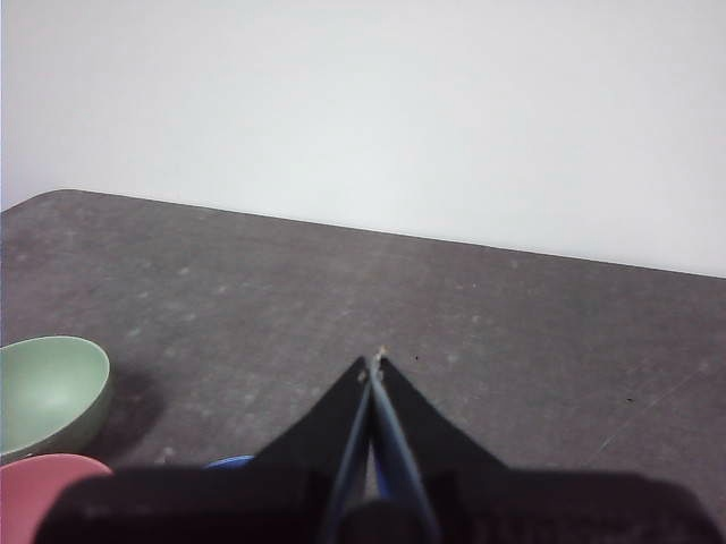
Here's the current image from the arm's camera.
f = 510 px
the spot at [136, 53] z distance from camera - 0.809 meters
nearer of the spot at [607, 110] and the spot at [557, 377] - The spot at [557, 377]
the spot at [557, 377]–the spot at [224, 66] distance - 0.646 meters
